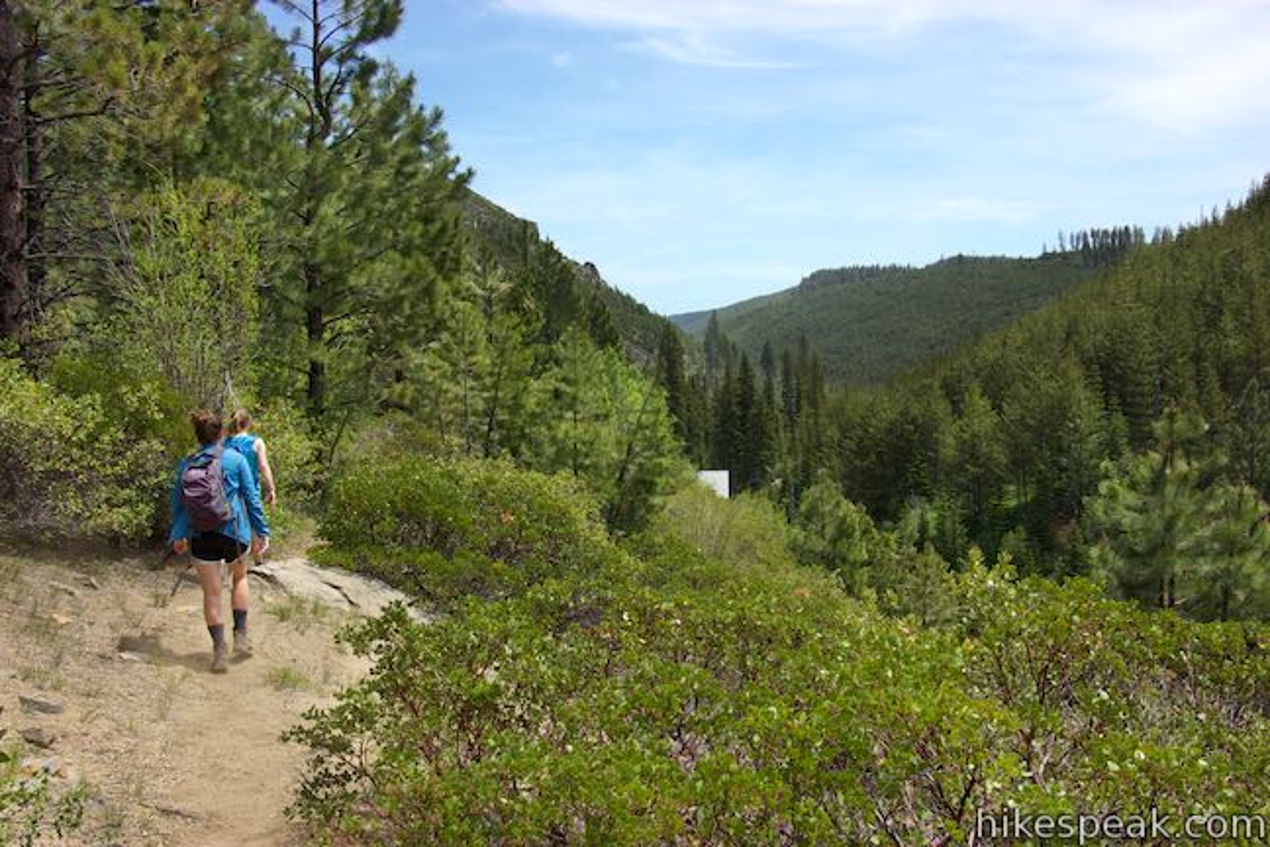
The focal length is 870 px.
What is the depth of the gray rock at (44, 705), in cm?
519.5
